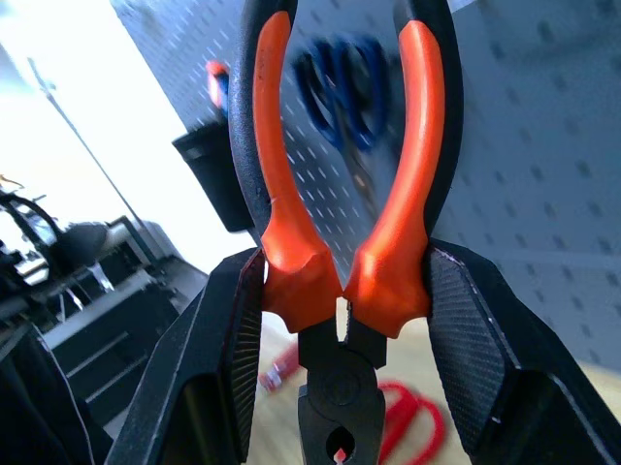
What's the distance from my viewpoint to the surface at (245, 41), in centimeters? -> Maybe 9.1 centimeters.
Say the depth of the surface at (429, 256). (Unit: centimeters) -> 8.8 centimeters or so.
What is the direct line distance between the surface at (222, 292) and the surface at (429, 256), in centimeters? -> They're about 4.7 centimeters apart.
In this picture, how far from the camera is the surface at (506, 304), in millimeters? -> Approximately 67 millimeters.
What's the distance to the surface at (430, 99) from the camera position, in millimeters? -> It's roughly 88 millimeters from the lens.
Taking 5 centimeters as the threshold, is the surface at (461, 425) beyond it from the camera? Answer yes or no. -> Yes.
